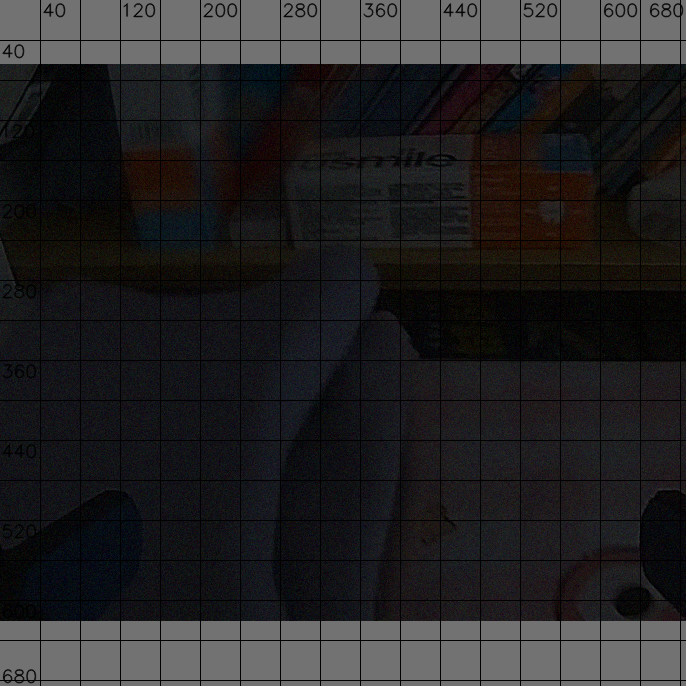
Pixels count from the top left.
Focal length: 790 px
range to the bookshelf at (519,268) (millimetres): 354
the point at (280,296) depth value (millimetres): 298
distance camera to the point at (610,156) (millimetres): 382
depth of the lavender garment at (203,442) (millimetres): 241
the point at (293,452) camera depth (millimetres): 229
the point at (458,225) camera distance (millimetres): 359
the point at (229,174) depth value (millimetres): 413
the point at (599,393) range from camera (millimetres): 327
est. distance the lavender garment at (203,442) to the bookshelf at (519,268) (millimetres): 180
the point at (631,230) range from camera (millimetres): 361
